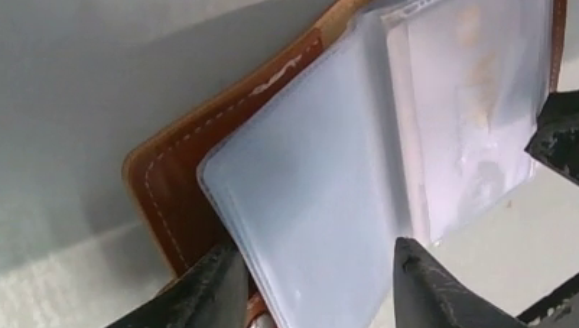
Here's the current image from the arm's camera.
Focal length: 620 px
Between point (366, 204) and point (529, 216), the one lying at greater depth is point (529, 216).
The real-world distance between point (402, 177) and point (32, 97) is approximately eleven centimetres.
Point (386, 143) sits eighteen centimetres from the camera.
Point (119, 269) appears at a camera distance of sixteen centimetres.
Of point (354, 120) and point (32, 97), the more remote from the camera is point (354, 120).
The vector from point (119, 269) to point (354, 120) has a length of seven centimetres.
